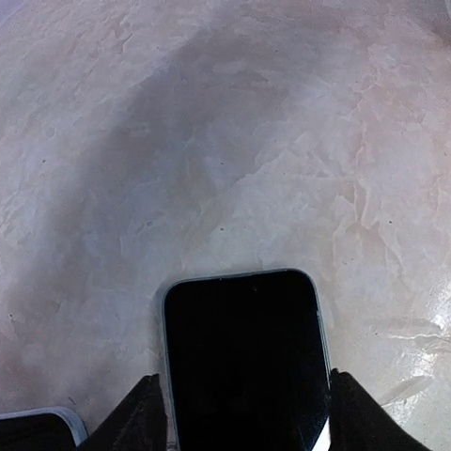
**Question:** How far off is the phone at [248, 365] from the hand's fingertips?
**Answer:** Close to 48 mm.

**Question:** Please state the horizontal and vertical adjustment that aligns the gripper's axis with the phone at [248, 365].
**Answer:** Move 2 mm right and 31 mm down.

